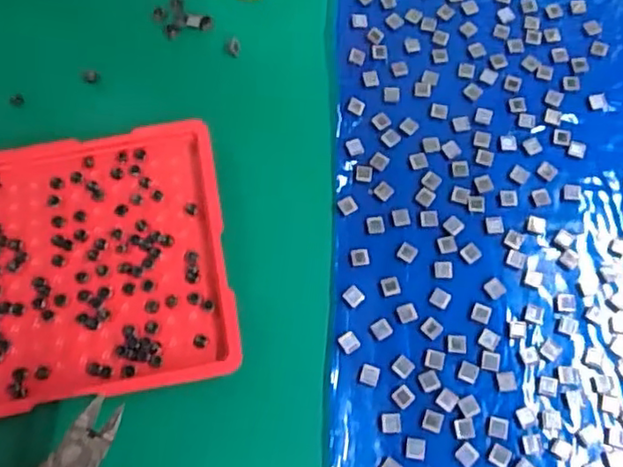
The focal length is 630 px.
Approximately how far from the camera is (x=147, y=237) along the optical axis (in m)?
0.24

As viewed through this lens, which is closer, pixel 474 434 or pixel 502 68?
pixel 474 434

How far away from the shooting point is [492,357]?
22.3 cm

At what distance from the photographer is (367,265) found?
23.4cm

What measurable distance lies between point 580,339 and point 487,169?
0.233ft

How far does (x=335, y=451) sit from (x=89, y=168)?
142 mm

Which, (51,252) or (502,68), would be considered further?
(502,68)

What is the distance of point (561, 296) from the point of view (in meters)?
0.23

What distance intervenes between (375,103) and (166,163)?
0.09 metres

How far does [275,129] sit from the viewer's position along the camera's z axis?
10.11 inches

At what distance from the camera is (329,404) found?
0.715 ft

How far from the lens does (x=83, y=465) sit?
180mm

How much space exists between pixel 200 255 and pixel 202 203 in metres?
0.02

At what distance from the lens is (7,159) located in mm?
247

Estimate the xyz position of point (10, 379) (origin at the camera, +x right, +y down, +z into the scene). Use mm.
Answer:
(-105, 51, 223)

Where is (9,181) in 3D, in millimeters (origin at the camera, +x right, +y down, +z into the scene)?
(-119, -21, 248)

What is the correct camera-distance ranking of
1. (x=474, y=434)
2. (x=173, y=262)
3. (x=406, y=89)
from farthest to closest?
1. (x=406, y=89)
2. (x=173, y=262)
3. (x=474, y=434)

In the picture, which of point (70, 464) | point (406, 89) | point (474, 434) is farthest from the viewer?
point (406, 89)

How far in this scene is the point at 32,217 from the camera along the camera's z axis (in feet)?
0.80

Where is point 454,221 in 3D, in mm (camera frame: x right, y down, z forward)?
(54, -5, 240)

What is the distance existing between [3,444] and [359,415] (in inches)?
4.86
